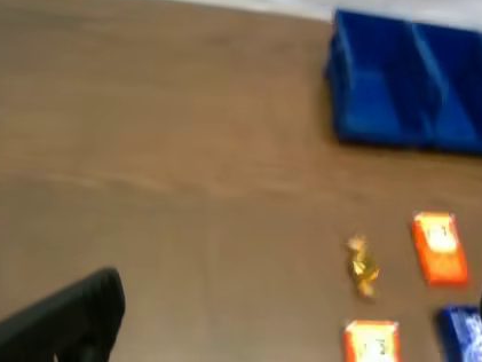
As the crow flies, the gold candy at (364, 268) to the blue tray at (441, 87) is 19.5 centimetres.
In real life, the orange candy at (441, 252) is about 6.9 centimetres long.
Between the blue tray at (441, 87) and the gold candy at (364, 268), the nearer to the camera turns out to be the gold candy.
